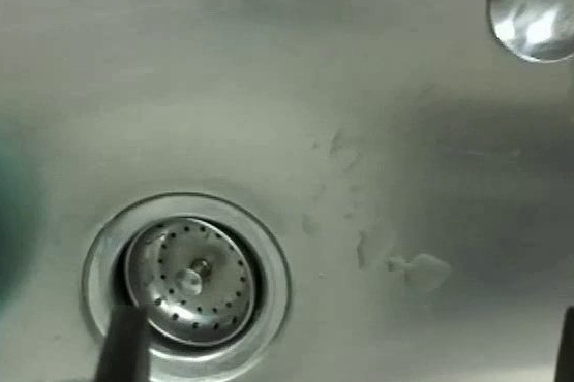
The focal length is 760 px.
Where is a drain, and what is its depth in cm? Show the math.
Pixel: (186, 258)
Edge pixels: (112, 219), (262, 349)
Size in the image = sqrt((262 - 112)^2 + (349 - 219)^2) = 198 px
True size: about 11.4 cm
Distance = focal length * true size / size in the image = 760 * 11.4 / 198 = 43.8 cm
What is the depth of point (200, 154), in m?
0.393
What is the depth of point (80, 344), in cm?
43.8
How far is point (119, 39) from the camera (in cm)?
37.0
